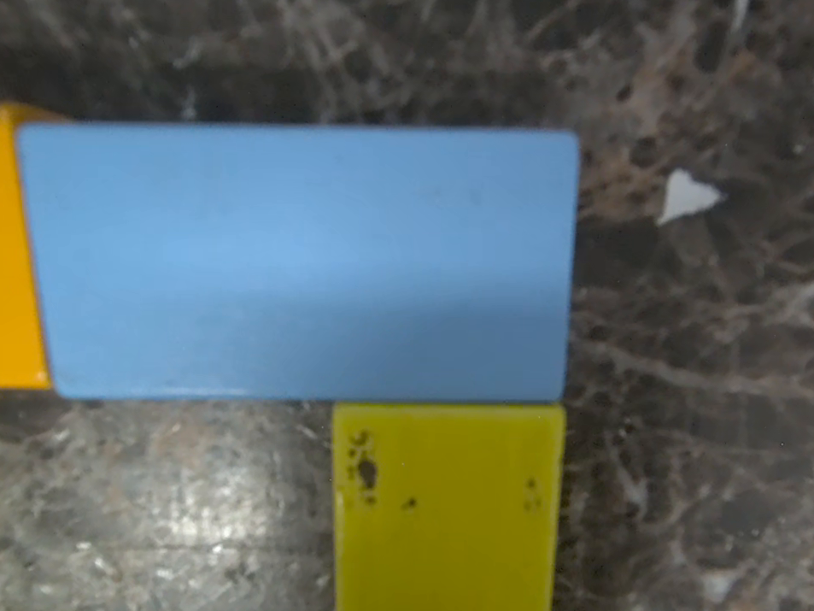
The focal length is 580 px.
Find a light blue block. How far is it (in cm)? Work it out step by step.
Location: (272, 262)
Edge pixels: (33, 259), (571, 266)
Size in the image = sqrt((571 - 33)^2 + (266 - 259)^2) = 538 px
True size ≈ 6.0 cm
Depth = focal length * true size / size in the image = 580 * 6.0 / 538 = 6.5 cm
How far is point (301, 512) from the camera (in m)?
0.088
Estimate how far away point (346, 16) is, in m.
0.072
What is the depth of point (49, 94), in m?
0.073
